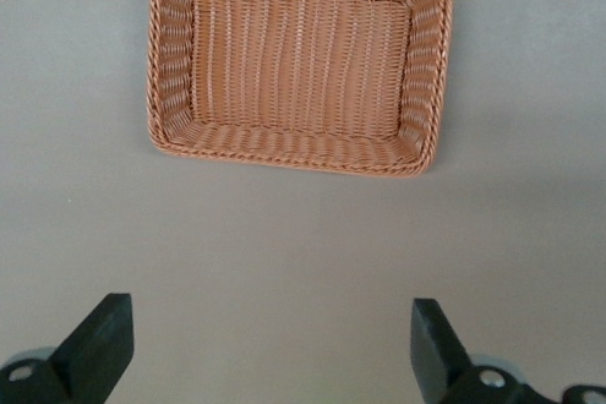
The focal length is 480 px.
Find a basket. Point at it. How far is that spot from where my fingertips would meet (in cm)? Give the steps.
Where the fingertips would meet: pixel (272, 324), depth ≈ 16.4 cm
Basket: pixel (294, 59), depth ≈ 60.6 cm
Ahead = object depth - fingertip depth = 60.6 - 16.4 = 44.2 cm
Right of the fingertips ≈ 0.0 cm
Down from the fingertips ≈ -17.1 cm
Straight-line distance = sqrt(ahead^2 + right^2 + down^2) = sqrt(44.2^2 + 0.0^2 + (-17.1)^2) = 47.4 cm
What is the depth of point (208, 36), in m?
0.608
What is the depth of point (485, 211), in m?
0.630
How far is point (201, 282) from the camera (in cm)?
66.4
